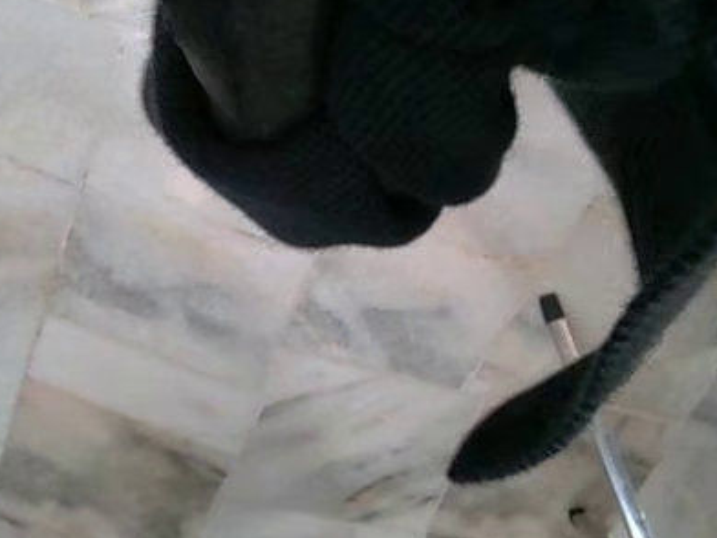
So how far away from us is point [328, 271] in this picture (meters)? The z-distance from the camera to point [328, 271] is 0.879 m.
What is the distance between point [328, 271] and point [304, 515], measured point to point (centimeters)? The straight-line distance between point [328, 271] and point [304, 515] is 47.1 cm.
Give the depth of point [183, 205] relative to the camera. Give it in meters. In this image, the depth of point [183, 205] is roughly 0.807 m.
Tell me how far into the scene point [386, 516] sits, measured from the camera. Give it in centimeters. The range from the camera to point [386, 516] is 117.7 cm.
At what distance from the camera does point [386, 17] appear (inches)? Along the camera's viewing axis, point [386, 17] is 2.5 in out.
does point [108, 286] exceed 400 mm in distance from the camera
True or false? True.
